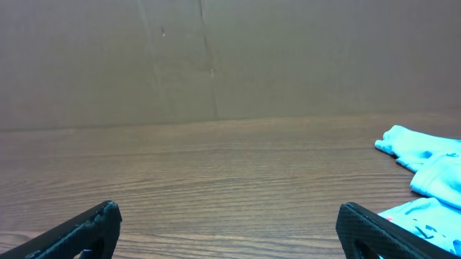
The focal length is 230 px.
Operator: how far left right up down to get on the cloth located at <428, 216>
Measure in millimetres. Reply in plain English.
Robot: The move is 246 mm to the right and 146 mm down.
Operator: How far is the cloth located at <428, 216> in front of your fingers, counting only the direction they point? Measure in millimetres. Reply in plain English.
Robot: 145 mm or so.
